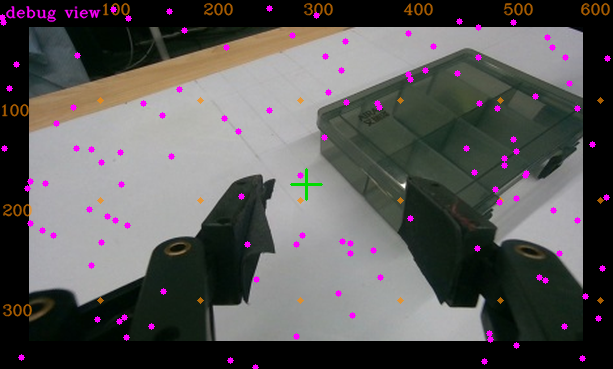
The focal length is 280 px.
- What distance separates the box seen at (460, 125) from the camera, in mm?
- about 236 mm
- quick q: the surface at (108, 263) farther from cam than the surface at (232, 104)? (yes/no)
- no
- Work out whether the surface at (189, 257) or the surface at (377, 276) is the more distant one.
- the surface at (377, 276)
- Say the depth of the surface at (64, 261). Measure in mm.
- about 200 mm
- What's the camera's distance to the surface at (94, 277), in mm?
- about 193 mm
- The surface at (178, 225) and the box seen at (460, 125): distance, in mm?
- about 242 mm
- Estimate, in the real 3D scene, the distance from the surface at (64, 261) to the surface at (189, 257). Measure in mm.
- about 201 mm
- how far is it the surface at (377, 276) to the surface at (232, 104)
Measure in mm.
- about 231 mm
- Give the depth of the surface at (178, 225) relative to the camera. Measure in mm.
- about 219 mm
